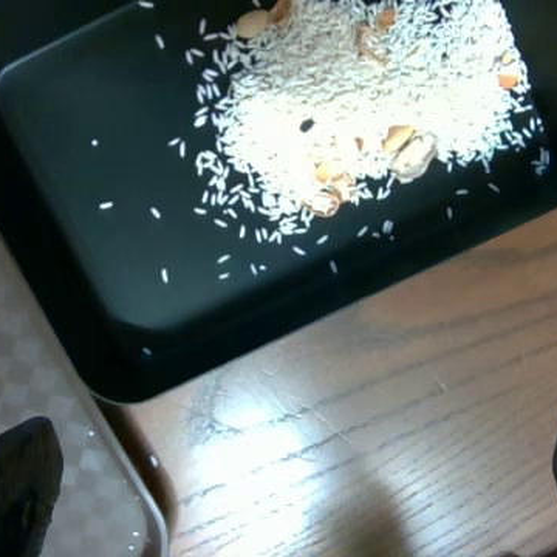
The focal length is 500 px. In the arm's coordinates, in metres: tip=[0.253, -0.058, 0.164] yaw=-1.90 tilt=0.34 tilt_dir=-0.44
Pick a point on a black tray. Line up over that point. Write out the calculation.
Black tray: at (93, 254)
Spot straight below the gripper: (287, 315)
Gap right in the image ≈ -0.101 m
Gap up in the image ≈ 0.031 m
Image right, in the arm's axes = (cos(yaw), sin(yaw)) = (cos(-1.90), sin(-1.90)) = (-0.323, -0.946)
Image up, in the arm's axes = (-sin(yaw), cos(yaw)) = (0.946, -0.323)
Move = gap right × image right + gap up × image up = -0.101 × (-0.323, -0.946) + 0.031 × (0.946, -0.323) = (0.062, 0.086) m
Goal = tip + move = (0.253, -0.058) + (0.062, 0.086) = (0.315, 0.028) m
Length of the move = √(0.062² + 0.086²) = 0.106 m
Already lined up (within 0.02 m)? 0.106 ≥ 0.02, so no
